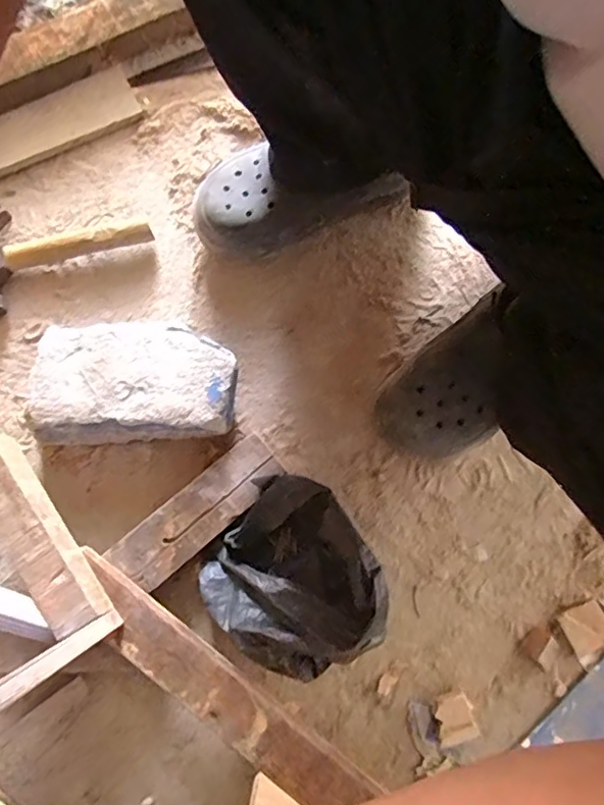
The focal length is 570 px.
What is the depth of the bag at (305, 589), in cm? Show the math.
Endpoints: (255, 480), (369, 650)
Actual size ≈ 19.8 cm
Apparent size = √((369 − 255)² + (650 − 480)²) = 205 px
Depth = focal length × actual size ÷ apparent size = 570 × 19.8 ÷ 205 = 55.1 cm
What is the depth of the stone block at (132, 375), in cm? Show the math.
Endpoints: (27, 383), (236, 383)
Actual size ≈ 22.3 cm
Apparent size = 236 − 27 = 209 px
Depth = focal length × actual size ÷ apparent size = 570 × 22.3 ÷ 209 = 60.8 cm
